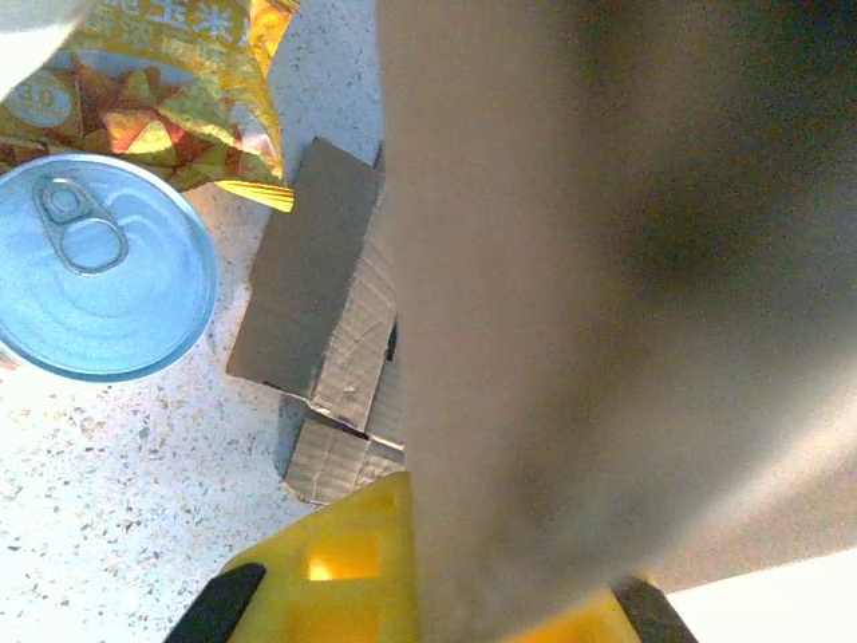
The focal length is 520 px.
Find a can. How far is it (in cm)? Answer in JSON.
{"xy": [109, 261], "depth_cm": 17.0}
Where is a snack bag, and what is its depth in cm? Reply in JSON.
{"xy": [156, 86], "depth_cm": 21.7}
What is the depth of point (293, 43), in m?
0.319
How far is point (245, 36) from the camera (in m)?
0.239
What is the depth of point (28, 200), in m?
0.154
